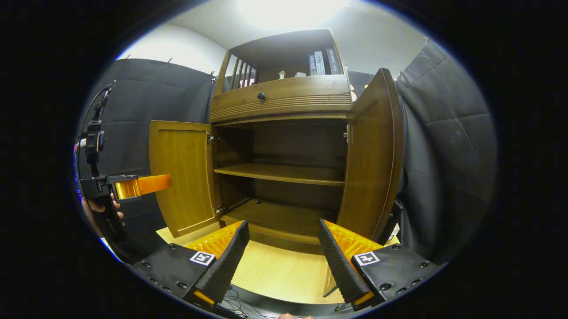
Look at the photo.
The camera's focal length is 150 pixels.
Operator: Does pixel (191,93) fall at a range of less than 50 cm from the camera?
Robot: No.
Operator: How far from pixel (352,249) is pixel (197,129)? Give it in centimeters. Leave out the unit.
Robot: 59.8
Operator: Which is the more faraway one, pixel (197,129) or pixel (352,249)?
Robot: pixel (197,129)
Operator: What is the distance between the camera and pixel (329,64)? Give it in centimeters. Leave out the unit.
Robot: 44.7
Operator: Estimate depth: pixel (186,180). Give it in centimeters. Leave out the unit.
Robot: 44.7
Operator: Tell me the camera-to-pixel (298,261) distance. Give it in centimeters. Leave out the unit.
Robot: 45.0
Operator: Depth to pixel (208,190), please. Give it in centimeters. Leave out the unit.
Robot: 55.9
